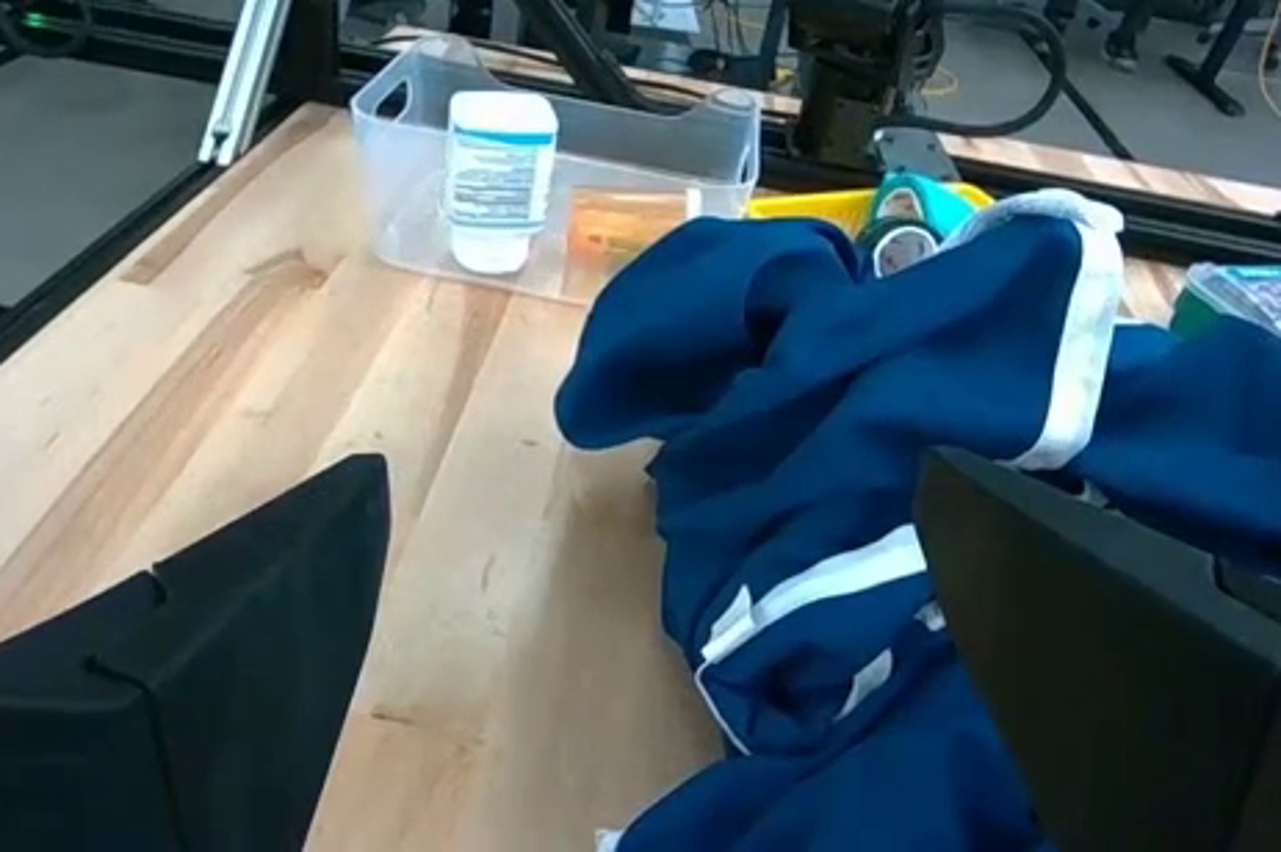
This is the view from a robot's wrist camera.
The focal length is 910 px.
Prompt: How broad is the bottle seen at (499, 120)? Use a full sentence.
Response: The real width of the bottle seen at (499, 120) is roughly 1.9 inches.

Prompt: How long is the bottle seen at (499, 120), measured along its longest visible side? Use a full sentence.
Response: The length of the bottle seen at (499, 120) is about 3.5 inches.

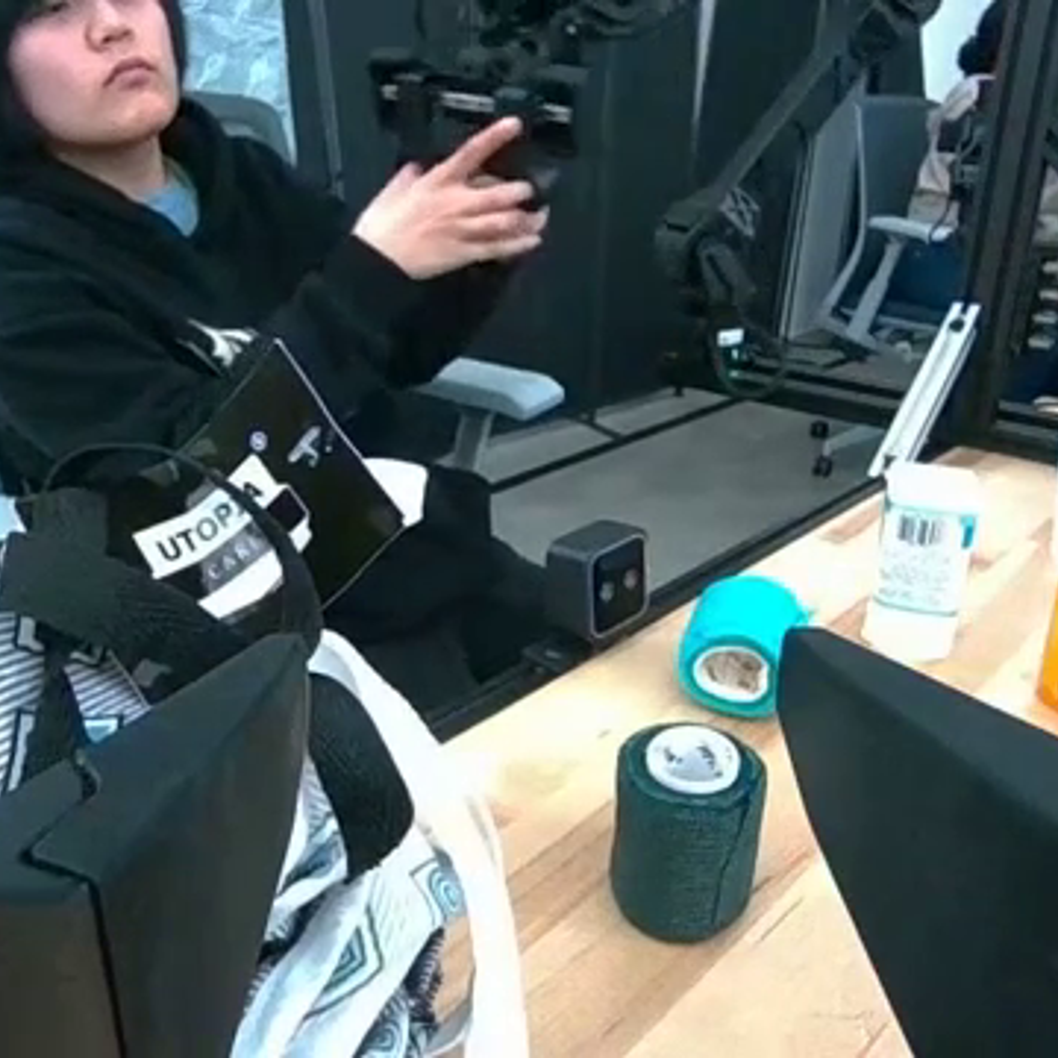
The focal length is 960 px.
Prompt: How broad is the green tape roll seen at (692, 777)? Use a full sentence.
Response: The real width of the green tape roll seen at (692, 777) is roughly 1.7 inches.

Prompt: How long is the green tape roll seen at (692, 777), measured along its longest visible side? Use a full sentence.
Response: The length of the green tape roll seen at (692, 777) is about 2.6 inches.

